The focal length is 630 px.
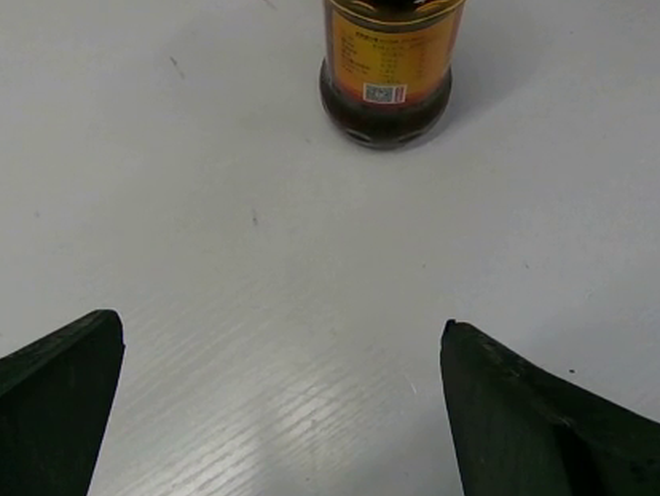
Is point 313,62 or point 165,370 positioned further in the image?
point 313,62

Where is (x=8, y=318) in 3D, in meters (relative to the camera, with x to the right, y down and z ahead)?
(-0.160, 0.035, 0.302)

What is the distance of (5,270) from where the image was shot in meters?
0.31

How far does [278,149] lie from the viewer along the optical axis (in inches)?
12.93

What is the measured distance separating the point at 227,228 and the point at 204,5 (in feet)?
0.46

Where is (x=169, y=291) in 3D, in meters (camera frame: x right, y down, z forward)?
(-0.079, 0.021, 0.305)

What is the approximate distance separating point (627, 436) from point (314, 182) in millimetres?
252

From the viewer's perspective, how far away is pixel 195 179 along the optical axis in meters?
0.32

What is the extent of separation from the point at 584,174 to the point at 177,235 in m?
0.21

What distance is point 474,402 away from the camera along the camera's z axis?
0.12m

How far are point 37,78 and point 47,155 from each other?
0.165 ft

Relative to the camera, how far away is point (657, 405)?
282 millimetres

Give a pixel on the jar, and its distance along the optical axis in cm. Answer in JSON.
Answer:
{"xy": [400, 7], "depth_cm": 22.4}

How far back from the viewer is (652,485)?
0.06m

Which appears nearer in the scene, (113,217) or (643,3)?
(113,217)

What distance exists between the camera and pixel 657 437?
0.08m

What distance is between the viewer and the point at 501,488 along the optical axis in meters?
0.10

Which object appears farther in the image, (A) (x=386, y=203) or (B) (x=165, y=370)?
(A) (x=386, y=203)
